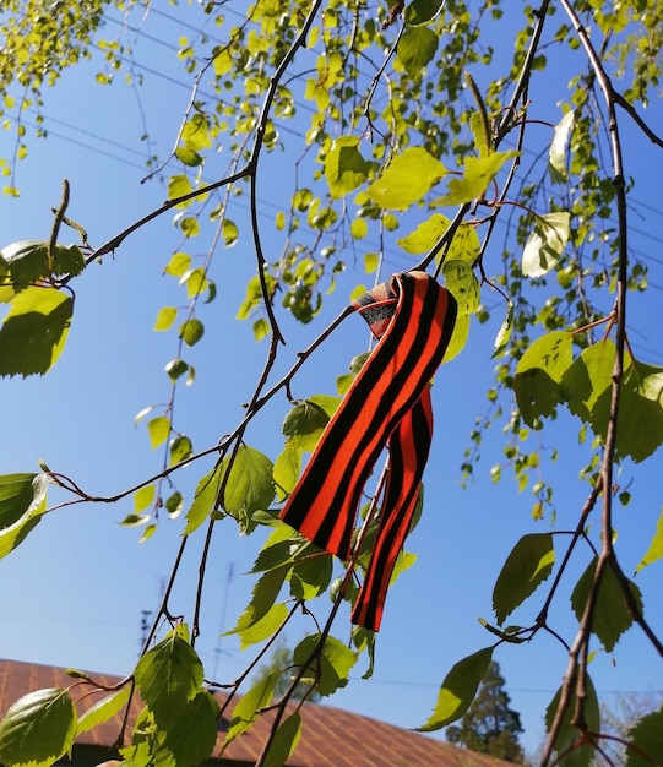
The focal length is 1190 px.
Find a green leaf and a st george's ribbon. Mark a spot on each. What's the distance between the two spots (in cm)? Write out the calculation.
Green leaf: at (169, 678), depth ≈ 45.8 cm
St george's ribbon: at (375, 428), depth ≈ 44.8 cm
Offset across the image ≈ 12.5 cm
Depth offset = 45.8 − 44.8 = 1.0 cm
Total distance = √(offset across the image² + depth offset²) = √(12.5² + 1.0²) = 12.5 cm
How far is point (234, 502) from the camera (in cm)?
52.2
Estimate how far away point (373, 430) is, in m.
0.448
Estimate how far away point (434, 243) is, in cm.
50.8
